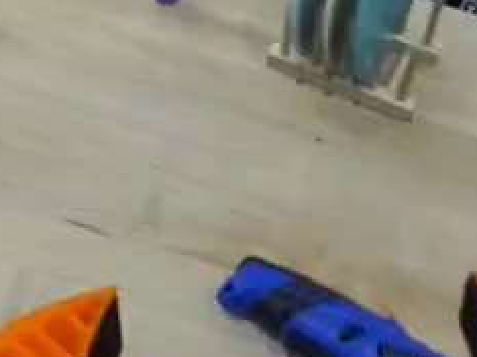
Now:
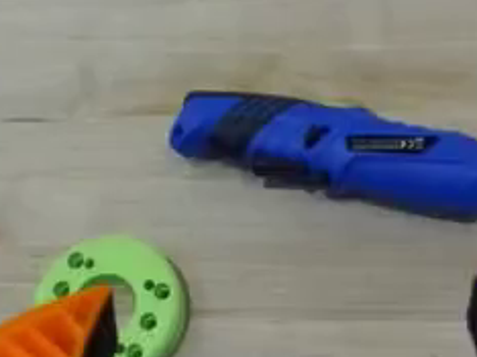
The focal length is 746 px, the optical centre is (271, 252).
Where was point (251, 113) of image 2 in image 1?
[300, 294]
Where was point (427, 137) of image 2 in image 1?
out of view
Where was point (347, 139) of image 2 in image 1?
[378, 346]
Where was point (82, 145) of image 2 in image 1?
[131, 268]
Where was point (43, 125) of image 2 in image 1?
[101, 237]
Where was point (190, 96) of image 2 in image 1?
[247, 260]
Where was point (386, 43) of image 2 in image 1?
[426, 264]
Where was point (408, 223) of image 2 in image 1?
out of view
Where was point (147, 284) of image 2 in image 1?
out of view
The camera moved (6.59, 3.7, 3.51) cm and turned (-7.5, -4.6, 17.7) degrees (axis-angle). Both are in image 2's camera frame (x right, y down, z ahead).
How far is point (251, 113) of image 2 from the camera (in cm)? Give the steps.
In image 1: (300, 294)
Lens distortion: small
Without the rotation = (300, 294) rotated by (7.5, 4.6, -17.7) degrees = (356, 177)
Disparity in x = 356 - 251 = 105 px
Pixels from centre = 356 - 271 = 85 px
Depth = (focal length * move right - pixels from centre * move ahead) / disparity = (746 * 6.59 - 85 * 3.51) / 105 = (4916.14 - 298.35) / 105 = 4617.79 / 105 = 44.0 cm
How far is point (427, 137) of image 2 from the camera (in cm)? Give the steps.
In image 1: out of view, so can't triangulate
Depth ~ 42.2 cm
